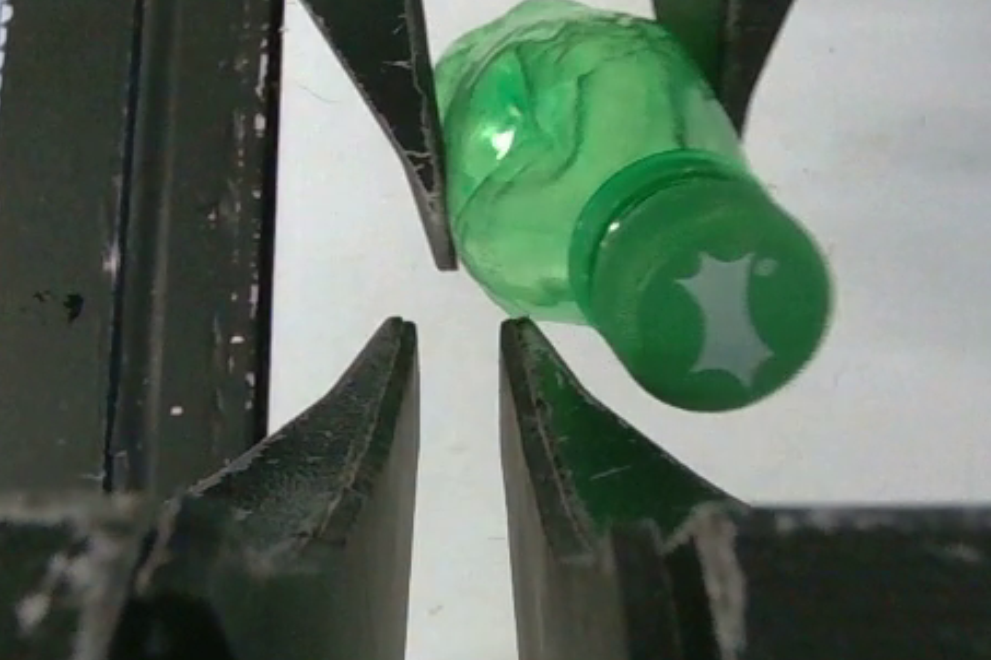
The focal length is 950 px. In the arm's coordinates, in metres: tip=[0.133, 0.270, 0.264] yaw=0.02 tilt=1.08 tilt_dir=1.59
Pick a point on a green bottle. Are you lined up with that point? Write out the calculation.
Green bottle: pixel (624, 232)
Going straight down, the gripper lands at: (461, 380)
Offset right in the image ≈ 0.023 m
Offset up in the image ≈ 0.012 m
Image right, in the arm's axes = (cos(yaw), sin(yaw)) = (cos(0.02), sin(0.02)) = (1.000, 0.020)
Image up, in the arm's axes = (-sin(yaw), cos(yaw)) = (-0.020, 1.000)
Move = offset right · image right + offset up · image up = 0.023 · (1.000, 0.020) + 0.012 · (-0.020, 1.000) = (0.023, 0.012) m
New position = tip + move = (0.133, 0.270) + (0.023, 0.012) = (0.156, 0.282) m
Length of the move = √(0.023² + 0.012²) = 0.026 m
Lined up (within 0.02 m)? 0.026 ≥ 0.02, so no
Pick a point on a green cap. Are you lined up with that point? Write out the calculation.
Green cap: pixel (707, 291)
Going straight down, the gripper lands at: (461, 380)
Offset right in the image ≈ 0.032 m
Offset up in the image ≈ 0.002 m
Image right, in the arm's axes = (cos(yaw), sin(yaw)) = (cos(0.02), sin(0.02)) = (1.000, 0.020)
Image up, in the arm's axes = (-sin(yaw), cos(yaw)) = (-0.020, 1.000)
Move = offset right · image right + offset up · image up = 0.032 · (1.000, 0.020) + 0.002 · (-0.020, 1.000) = (0.032, 0.003) m
New position = tip + move = (0.133, 0.270) + (0.032, 0.003) = (0.165, 0.273) m
Length of the move = √(0.032² + 0.003²) = 0.032 m
Lined up (within 0.02 m)? 0.032 ≥ 0.02, so no
